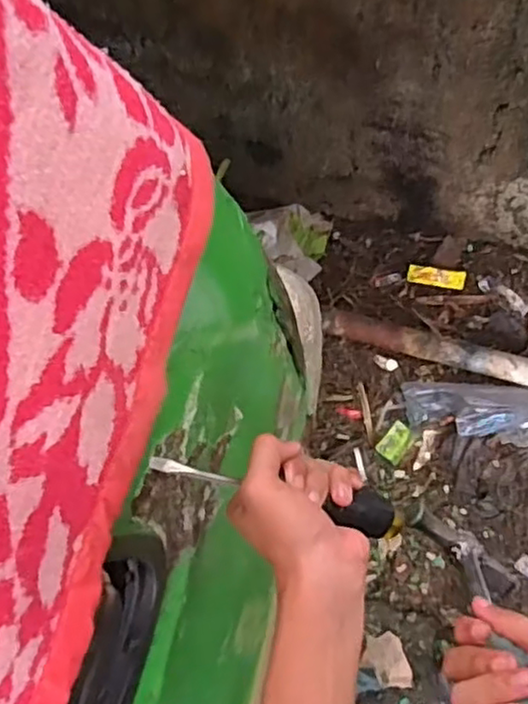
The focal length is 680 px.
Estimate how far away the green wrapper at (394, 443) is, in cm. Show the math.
Opposite edges: (409, 427), (384, 459)
Real size ~ 8.5 cm
Apparent size = sqrt((409 - 384)**2 + (459 - 427)**2) = 41 px
Distance = focal length * real size / apparent size = 680 * 8.5 / 41 = 141.0 cm
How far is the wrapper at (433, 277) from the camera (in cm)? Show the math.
Opposite edges: (406, 273), (465, 281)
Real size ~ 13.1 cm
Apparent size = sqrt((465 - 406)**2 + (281 - 273)**2) = 60 px
Distance = focal length * real size / apparent size = 680 * 13.1 / 60 = 148.5 cm
